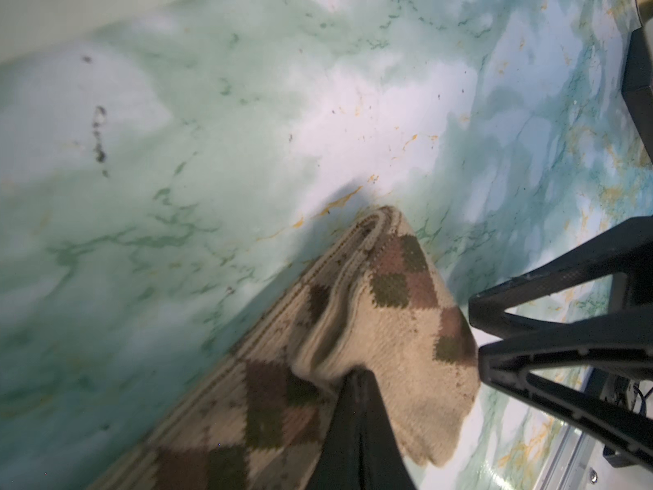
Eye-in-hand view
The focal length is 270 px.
[request] From the camera's viewpoint, is point <302, 45> closer in than point <449, 112>? Yes or no?
[reply] yes
[request] Let me check the distance from point <266, 110> to point <445, 433>. Roughly is fine. Don't use digits.
[reply] thirteen centimetres
[request] I want the one farther from the camera, point <490, 40> or point <118, 207>.
[reply] point <490, 40>
[request] From the viewpoint of this shot, is point <206, 91> under 10 centimetres away? Yes or no?
[reply] yes
[request] Hey, which is nearer the camera, point <445, 433> or point <266, 110>?
[reply] point <266, 110>
[request] How much is the distance from point <449, 112> to point <302, 45>? Roughly is fine. Don't use digits.
[reply] seven centimetres
